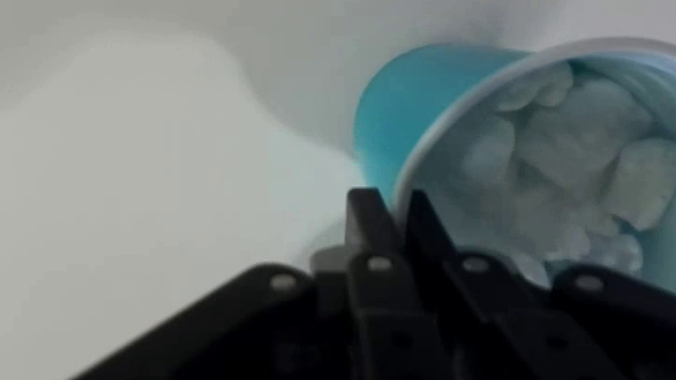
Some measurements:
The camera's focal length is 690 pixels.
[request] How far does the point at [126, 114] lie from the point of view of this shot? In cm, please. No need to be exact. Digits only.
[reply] 28
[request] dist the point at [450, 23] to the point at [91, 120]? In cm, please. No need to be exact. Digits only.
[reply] 15
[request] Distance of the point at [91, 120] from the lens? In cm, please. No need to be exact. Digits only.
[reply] 28
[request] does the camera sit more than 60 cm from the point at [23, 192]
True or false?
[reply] False
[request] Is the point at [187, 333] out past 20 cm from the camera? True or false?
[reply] False
